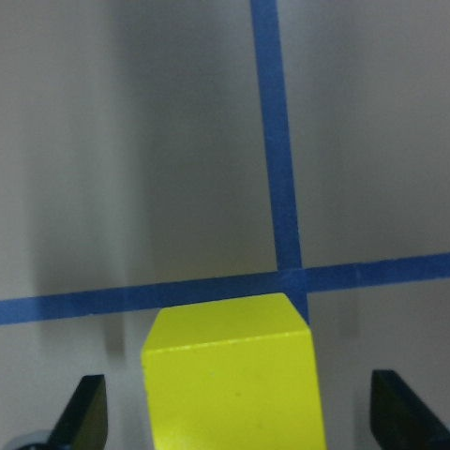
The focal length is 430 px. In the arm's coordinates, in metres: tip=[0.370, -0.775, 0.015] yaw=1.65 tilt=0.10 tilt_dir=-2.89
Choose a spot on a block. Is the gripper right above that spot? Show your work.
Block: pixel (229, 375)
Where the gripper would land: (235, 382)
Offset right in the picture ≈ -0.003 m
Offset up in the picture ≈ 0.016 m
Picture right, in the arm's axes = (cos(yaw), sin(yaw)) = (cos(1.65), sin(1.65)) = (-0.079, 0.997)
Picture up, in the arm's axes = (-sin(yaw), cos(yaw)) = (-0.997, -0.079)
Move = offset right × picture right + offset up × picture up = -0.003 × (-0.079, 0.997) + 0.016 × (-0.997, -0.079) = (-0.016, -0.004) m
Target = tip + move = (0.370, -0.775) + (-0.016, -0.004) = (0.354, -0.779) m
Length of the move = √((-0.016)² + (-0.004)²) = 0.016 m
Lined up (within 0.02 m)? 0.016 < 0.02, so yes
